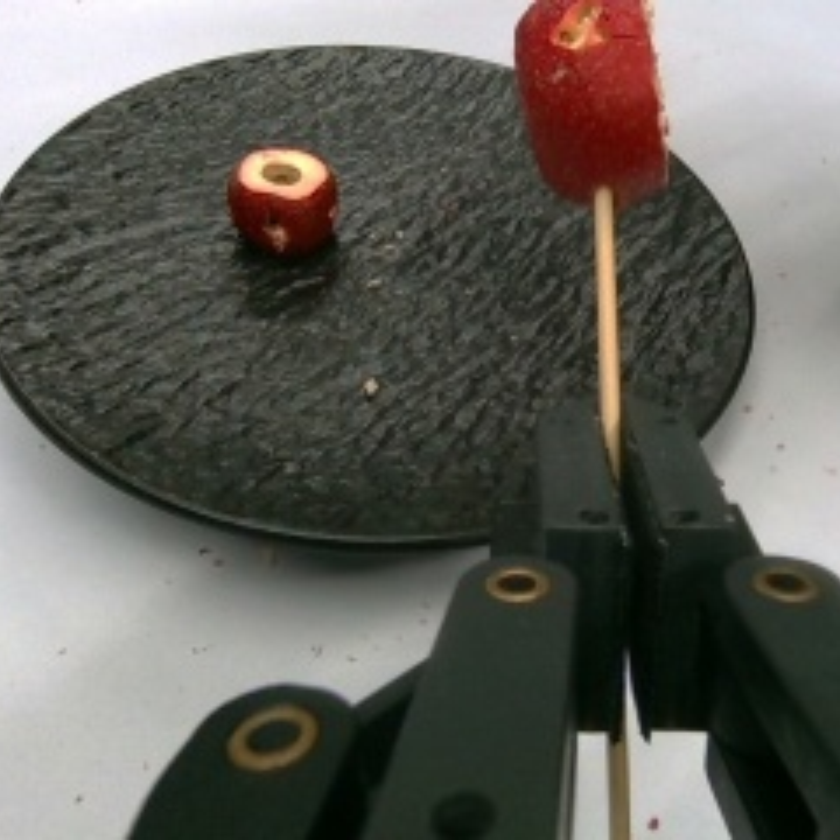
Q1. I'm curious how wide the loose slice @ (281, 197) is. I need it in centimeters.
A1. About 2.9 cm, judging by the image.

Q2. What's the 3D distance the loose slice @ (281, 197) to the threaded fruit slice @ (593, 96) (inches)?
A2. They're about 5.6 in apart.

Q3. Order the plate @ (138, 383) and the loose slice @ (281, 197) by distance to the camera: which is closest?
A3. Closer: the plate

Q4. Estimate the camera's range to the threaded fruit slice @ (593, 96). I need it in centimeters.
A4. 9.0 cm from the camera.

